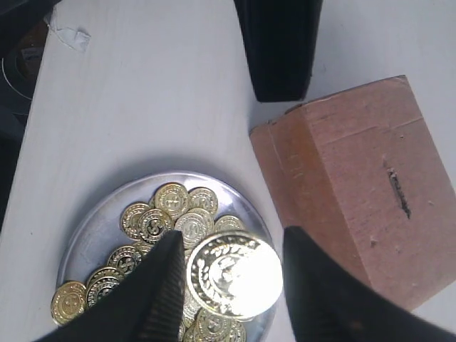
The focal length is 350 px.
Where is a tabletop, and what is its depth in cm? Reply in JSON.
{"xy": [143, 93], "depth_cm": 35.8}
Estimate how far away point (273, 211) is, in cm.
38.4
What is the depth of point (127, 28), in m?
0.37
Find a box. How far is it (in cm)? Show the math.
Location: (320, 172)
Edge pixels: (322, 98), (411, 309)
Size in the image = sqrt((411 - 322)^2 + (309 - 98)^2) = 229 px
True size: about 19.1 cm
Depth = focal length * true size / size in the image = 350 * 19.1 / 229 = 29.2 cm
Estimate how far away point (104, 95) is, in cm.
34.4
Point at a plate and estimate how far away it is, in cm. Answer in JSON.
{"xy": [89, 224], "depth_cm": 30.8}
